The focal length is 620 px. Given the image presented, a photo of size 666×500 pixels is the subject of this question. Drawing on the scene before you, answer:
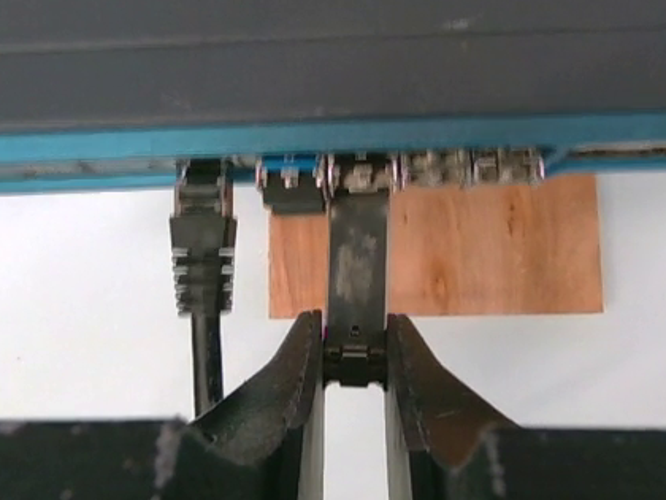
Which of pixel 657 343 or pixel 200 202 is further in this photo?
pixel 657 343

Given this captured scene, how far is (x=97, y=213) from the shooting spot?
45.2 cm

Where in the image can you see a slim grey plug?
(355, 257)

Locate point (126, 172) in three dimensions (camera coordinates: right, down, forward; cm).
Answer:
(-5.1, -1.9, 15.5)

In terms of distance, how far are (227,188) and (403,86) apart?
0.050 metres

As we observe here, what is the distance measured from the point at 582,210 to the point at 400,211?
12.7 centimetres

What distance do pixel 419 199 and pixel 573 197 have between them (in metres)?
0.107

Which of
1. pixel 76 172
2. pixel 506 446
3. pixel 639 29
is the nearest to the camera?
pixel 506 446

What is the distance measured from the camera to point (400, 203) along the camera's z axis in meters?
0.433

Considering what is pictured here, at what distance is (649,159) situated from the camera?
5.85 inches

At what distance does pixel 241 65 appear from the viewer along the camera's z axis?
0.126 meters

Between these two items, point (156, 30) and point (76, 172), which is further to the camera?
point (76, 172)

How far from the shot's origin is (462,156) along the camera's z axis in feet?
0.442

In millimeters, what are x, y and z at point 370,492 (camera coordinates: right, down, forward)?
(25, 164, 417)

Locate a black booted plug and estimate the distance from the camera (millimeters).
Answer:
(202, 242), 146 millimeters

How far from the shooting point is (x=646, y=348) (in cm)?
41.5

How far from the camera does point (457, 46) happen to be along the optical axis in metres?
0.124

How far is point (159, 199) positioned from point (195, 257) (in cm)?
32.0

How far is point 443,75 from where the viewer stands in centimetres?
12.3
